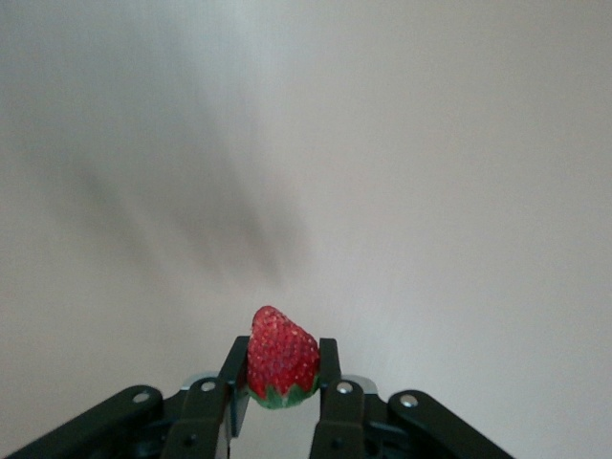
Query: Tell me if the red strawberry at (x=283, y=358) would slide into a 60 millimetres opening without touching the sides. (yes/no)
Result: Yes
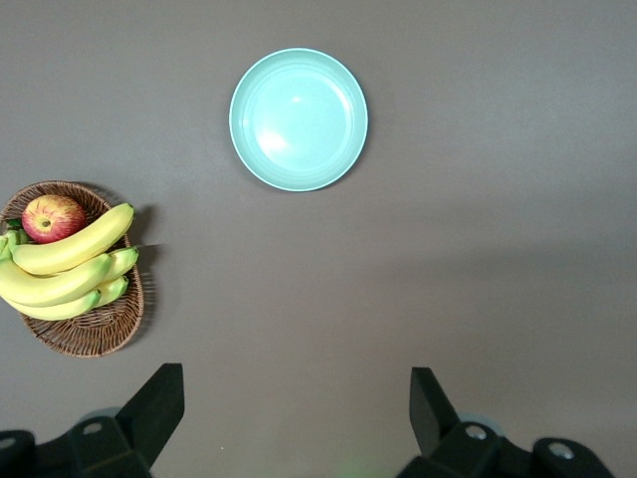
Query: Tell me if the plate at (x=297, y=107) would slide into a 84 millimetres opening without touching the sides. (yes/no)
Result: No
